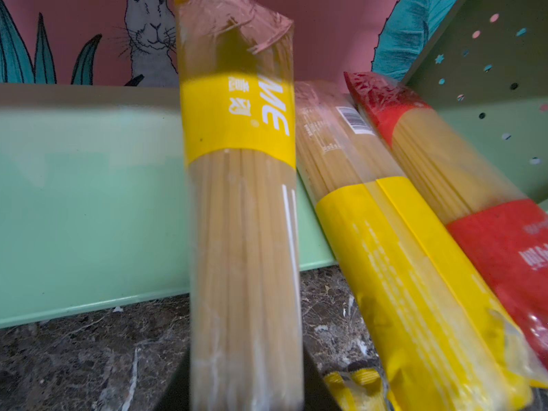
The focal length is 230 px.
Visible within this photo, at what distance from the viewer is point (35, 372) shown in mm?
179

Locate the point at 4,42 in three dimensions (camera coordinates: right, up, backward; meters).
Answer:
(-0.342, 0.194, -0.247)

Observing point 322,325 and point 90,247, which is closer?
point 90,247

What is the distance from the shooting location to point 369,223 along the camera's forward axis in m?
0.15

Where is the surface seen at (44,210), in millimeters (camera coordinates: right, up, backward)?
(-146, -3, -130)

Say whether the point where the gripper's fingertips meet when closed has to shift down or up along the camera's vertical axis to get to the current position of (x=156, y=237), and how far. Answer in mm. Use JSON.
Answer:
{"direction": "up", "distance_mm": 29}

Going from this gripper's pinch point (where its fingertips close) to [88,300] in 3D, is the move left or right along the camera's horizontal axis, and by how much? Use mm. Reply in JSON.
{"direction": "left", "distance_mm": 87}

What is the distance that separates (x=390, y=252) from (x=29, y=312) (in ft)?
0.65

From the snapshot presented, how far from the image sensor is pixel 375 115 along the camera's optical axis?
0.24 meters

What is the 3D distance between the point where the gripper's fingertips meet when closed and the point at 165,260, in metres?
0.07

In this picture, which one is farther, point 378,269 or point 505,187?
point 505,187

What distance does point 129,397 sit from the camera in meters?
0.19

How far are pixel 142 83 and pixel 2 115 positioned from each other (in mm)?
210

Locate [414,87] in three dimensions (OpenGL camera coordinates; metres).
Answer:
(0.178, 0.142, -0.318)

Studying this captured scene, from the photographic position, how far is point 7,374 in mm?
172

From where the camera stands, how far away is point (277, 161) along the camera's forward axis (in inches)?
3.84

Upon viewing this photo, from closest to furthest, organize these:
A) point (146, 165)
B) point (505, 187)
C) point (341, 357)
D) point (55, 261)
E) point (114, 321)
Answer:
point (55, 261) → point (146, 165) → point (505, 187) → point (114, 321) → point (341, 357)

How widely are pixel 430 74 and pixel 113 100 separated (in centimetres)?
35.4

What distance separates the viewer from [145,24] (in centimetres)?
28.2

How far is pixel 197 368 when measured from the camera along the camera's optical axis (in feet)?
0.21

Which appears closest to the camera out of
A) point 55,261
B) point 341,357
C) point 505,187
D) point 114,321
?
point 55,261

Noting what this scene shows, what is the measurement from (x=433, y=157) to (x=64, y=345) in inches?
14.15

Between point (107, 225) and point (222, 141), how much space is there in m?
0.10

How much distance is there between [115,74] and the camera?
1.025ft

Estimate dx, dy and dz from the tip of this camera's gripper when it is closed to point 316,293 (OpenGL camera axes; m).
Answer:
(0.061, -0.049, -0.192)

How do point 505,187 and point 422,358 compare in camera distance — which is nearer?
point 422,358

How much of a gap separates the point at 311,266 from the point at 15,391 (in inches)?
10.21
